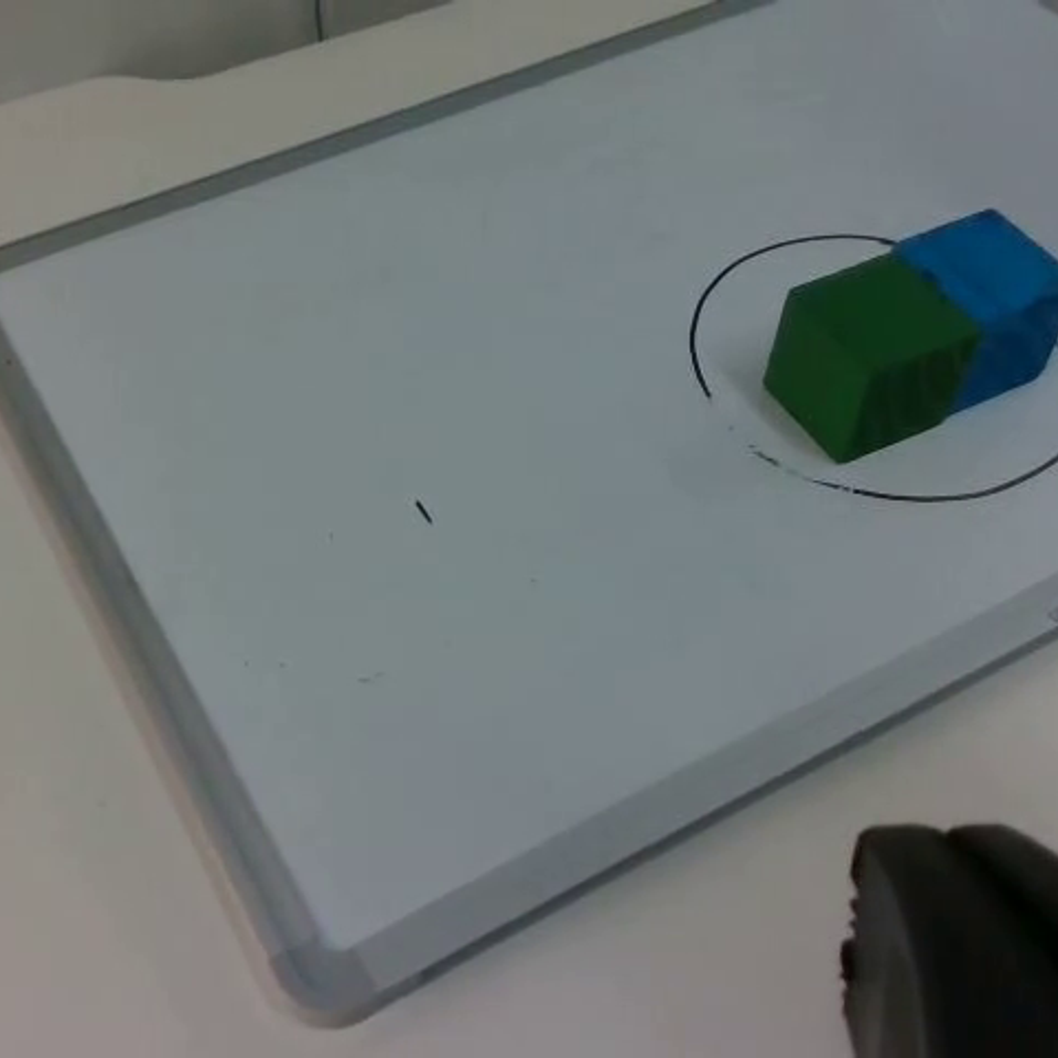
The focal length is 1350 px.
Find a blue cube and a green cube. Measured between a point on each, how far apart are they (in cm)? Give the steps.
Blue cube: pixel (988, 265), depth ~ 50.7 cm
Green cube: pixel (871, 353), depth ~ 48.1 cm
Difference in the image plane ~ 6.3 cm
Depth difference = 50.7 - 48.1 = 2.6 cm
Total distance = sqrt(difference in the image plane**2 + depth difference**2) = sqrt(6.3**2 + 2.6**2) = 6.8 cm
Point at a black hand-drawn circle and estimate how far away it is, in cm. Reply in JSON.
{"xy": [840, 236], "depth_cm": 60.4}
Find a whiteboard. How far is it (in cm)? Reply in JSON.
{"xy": [479, 600], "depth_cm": 48.1}
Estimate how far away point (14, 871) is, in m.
0.42
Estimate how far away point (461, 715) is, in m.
0.45
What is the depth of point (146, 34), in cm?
73.1
